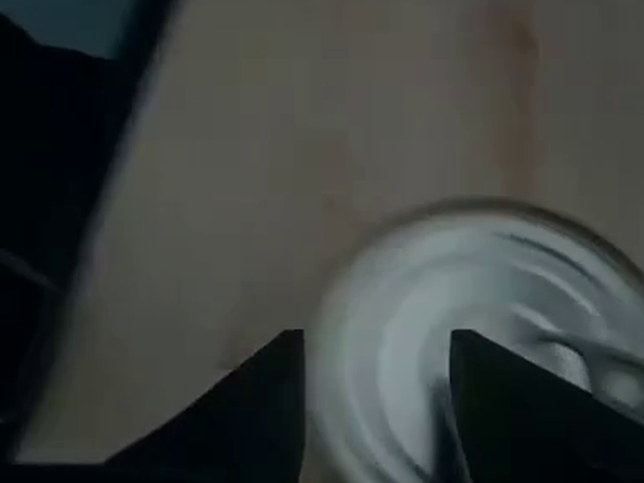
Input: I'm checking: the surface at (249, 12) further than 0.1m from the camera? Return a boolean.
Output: True
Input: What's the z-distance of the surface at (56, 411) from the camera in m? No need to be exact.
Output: 0.16m or so.
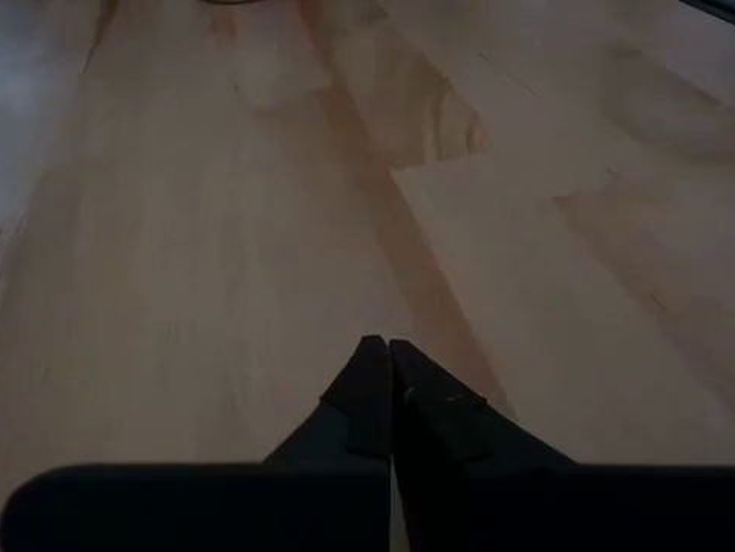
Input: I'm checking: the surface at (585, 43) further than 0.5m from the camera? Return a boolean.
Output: False
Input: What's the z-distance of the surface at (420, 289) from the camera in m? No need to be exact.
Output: 0.15m or so.
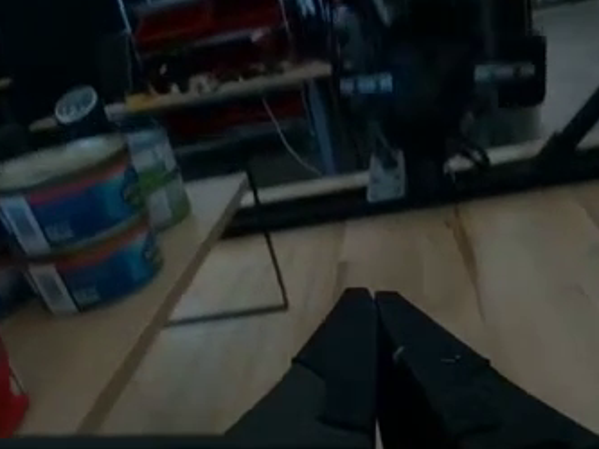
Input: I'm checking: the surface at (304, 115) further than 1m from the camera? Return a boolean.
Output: True
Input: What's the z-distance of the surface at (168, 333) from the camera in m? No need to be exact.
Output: 0.60m or so.
